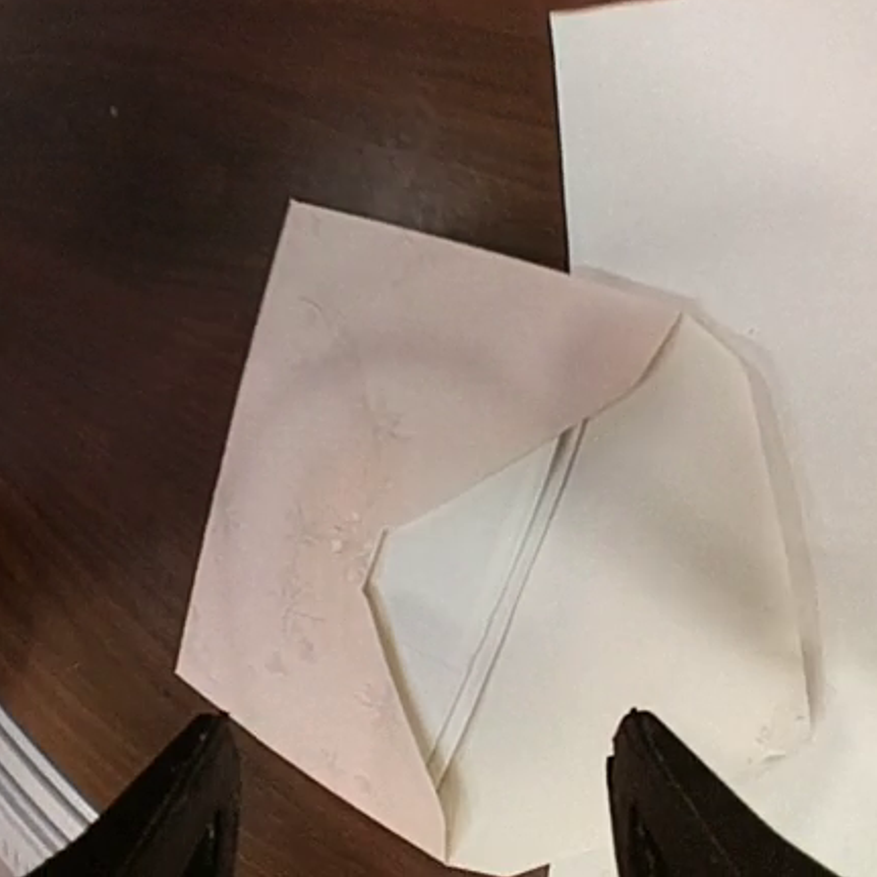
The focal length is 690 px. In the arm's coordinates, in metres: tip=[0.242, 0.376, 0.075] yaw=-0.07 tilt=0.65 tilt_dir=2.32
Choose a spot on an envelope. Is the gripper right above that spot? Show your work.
Envelope: pixel (505, 523)
Spot straight below the gripper: (566, 620)
Gap right in the picture ~ -0.015 m
Gap up in the picture ~ 0.022 m
Picture right, in the arm's axes = (cos(yaw), sin(yaw)) = (cos(-0.07), sin(-0.07)) = (0.998, -0.070)
Picture up, in the arm's axes = (-sin(yaw), cos(yaw)) = (0.070, 0.998)
Move = gap right * picture right + gap up * picture up = -0.015 * (0.998, -0.070) + 0.022 * (0.070, 0.998) = (-0.013, 0.023) m
New position = tip + move = (0.242, 0.376) + (-0.013, 0.023) = (0.229, 0.399) m
Length of the move = sqrt((-0.013)**2 + 0.023**2) = 0.026 m
Lined up (within 0.02 m)? 0.026 >= 0.02, so no
